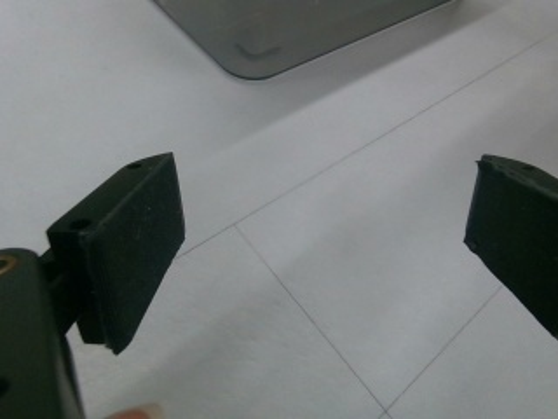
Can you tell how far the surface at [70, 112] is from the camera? 19.5 centimetres.
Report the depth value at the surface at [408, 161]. It's about 19.6 centimetres away.
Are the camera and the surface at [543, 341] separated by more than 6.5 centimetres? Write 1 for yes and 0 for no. 1
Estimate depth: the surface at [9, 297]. 6.3 centimetres.
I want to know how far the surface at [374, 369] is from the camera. Maybe 13.7 centimetres.
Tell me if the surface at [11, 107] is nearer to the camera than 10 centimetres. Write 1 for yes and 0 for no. 0
